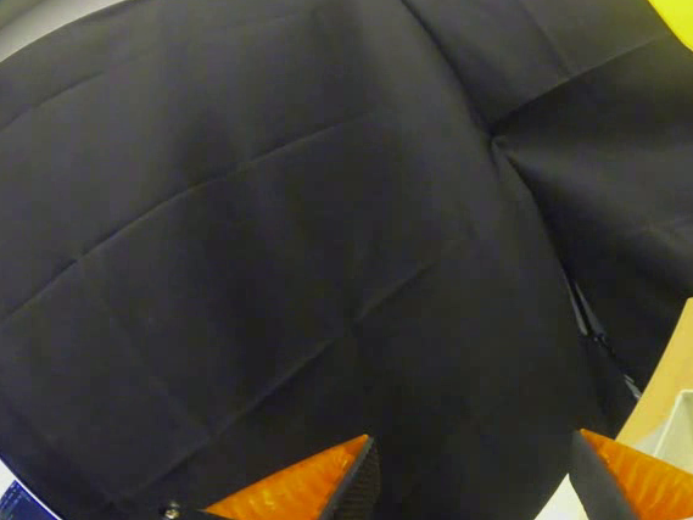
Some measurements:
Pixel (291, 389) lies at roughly 23.7 inches from the camera.
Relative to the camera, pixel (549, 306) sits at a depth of 32.7 inches.
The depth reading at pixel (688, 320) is 20.6 inches.
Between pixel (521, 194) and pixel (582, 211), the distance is 5.9 inches.
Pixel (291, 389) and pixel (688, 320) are 28.4 inches apart.
